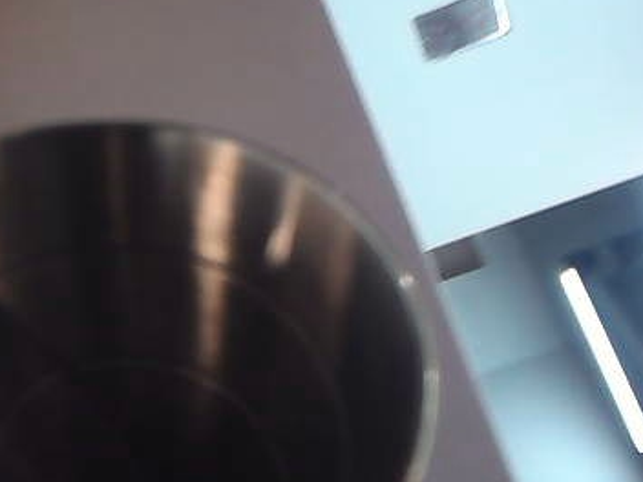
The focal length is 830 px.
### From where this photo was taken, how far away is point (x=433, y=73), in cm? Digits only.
204.5

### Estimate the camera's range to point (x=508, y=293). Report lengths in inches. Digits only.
180.0

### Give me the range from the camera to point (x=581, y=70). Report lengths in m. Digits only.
2.119

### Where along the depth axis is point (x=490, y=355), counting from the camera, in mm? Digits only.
4512

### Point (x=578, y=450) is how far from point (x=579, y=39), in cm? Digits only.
281.0

